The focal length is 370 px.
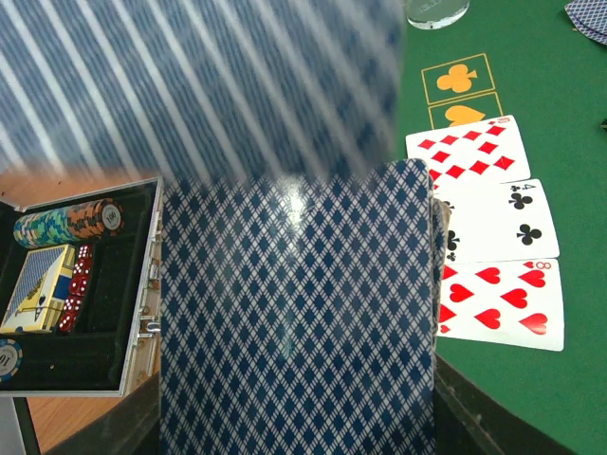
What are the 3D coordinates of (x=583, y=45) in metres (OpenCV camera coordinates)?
(0.230, -0.149, 0.298)

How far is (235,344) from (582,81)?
34.6cm

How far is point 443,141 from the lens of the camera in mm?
307

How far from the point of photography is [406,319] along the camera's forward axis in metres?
0.070

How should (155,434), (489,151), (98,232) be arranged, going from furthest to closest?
(98,232), (489,151), (155,434)

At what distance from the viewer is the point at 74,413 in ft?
1.117

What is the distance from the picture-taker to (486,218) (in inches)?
10.61

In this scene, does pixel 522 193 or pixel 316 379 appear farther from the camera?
pixel 522 193

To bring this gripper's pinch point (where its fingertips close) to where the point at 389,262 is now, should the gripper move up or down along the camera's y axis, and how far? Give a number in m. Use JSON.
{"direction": "up", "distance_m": 0.028}

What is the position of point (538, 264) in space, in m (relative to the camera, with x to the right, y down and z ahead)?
(0.159, 0.024, 0.245)

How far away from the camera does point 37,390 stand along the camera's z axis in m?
0.330

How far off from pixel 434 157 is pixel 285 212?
26.0 cm

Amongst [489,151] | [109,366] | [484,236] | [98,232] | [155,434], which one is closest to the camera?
[155,434]

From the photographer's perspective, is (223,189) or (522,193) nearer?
(223,189)

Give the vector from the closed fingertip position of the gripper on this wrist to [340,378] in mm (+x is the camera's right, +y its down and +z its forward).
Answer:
(6, -7, -25)

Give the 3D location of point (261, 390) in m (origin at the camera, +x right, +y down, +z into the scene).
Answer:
(-0.007, 0.031, 0.070)

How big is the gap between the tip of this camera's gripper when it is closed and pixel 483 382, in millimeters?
192

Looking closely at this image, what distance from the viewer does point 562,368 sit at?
8.76 inches

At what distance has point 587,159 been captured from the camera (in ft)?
0.865

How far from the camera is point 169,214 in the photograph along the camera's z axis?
74 millimetres

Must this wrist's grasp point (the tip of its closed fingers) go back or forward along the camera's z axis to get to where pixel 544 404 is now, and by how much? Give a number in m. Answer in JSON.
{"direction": "forward", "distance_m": 0.124}

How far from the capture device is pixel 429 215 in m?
0.073

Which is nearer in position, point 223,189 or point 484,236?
point 223,189

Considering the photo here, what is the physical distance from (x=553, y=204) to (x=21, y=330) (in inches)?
19.10

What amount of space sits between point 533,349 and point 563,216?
0.095 m

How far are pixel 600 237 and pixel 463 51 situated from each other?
200mm

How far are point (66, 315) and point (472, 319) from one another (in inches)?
14.48
